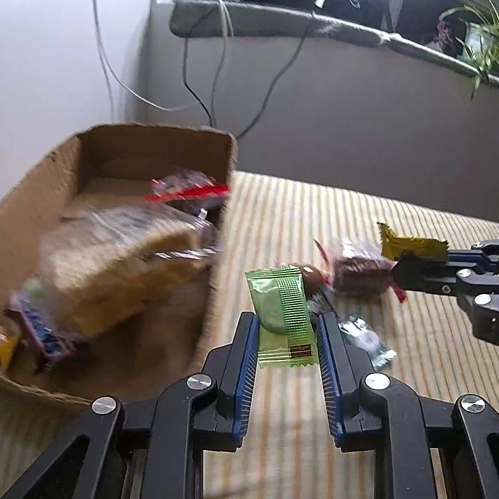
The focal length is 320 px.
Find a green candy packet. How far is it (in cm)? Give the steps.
Pixel: (281, 312)
Edge pixels: (274, 267), (289, 367)
Span in pixels = sqrt((289 - 274)^2 + (367 - 267)^2) = 101 px
Real span ≈ 4.3 cm
Distance from the camera = focal length * real span / span in pixels = 320 * 4.3 / 101 = 13.6 cm
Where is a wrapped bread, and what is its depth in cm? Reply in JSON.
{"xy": [114, 263], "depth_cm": 13.3}
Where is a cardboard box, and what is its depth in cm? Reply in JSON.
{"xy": [87, 155], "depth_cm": 27.9}
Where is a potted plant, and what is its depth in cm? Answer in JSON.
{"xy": [494, 32], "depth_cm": 49.5}
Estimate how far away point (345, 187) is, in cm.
74.6
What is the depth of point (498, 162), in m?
0.69
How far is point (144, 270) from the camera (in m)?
0.14
